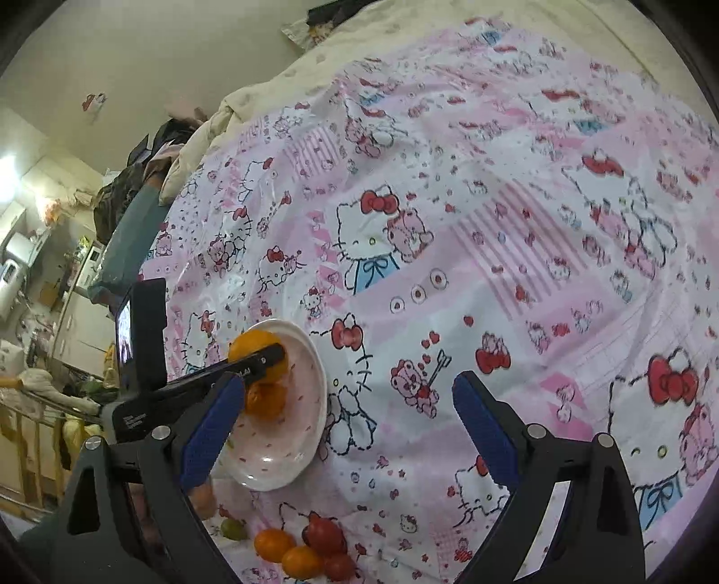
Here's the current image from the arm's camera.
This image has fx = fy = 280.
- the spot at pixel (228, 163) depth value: 0.57 m
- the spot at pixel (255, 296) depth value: 0.36 m
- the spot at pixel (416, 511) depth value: 0.17 m
